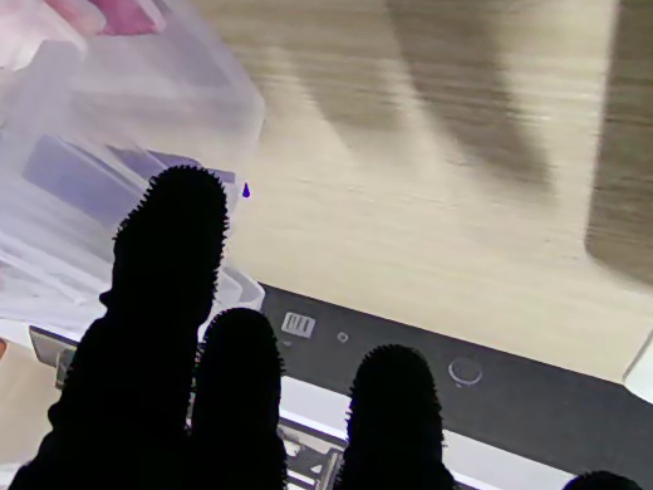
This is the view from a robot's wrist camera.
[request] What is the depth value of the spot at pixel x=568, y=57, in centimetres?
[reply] Around 17.0 cm.
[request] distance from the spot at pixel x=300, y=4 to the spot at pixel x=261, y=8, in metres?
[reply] Looks like 0.011 m.
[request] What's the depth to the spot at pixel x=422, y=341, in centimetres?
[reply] It's about 56.3 cm away.
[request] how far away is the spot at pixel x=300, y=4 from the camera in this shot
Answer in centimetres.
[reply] That's 17.5 cm.
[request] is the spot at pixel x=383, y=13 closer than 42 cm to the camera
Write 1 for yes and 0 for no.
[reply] 1
